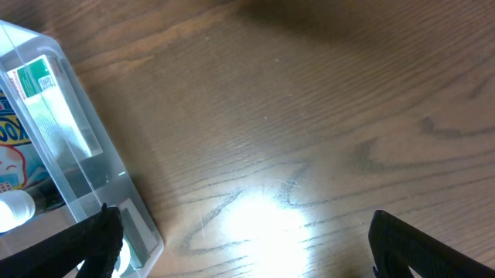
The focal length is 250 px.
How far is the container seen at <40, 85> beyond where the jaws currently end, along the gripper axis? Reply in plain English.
Along where the gripper points, the separation between its tips and the container seen at <40, 85> is 19.4 cm.

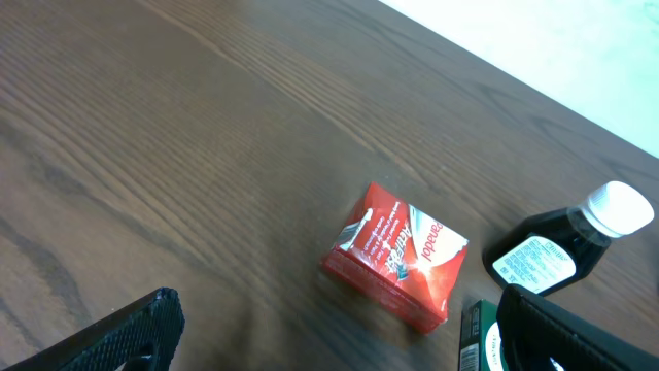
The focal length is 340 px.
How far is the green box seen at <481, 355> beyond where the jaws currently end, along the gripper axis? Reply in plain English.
Along where the gripper points, the separation between its tips and the green box seen at <481, 355> is 6.6 cm.

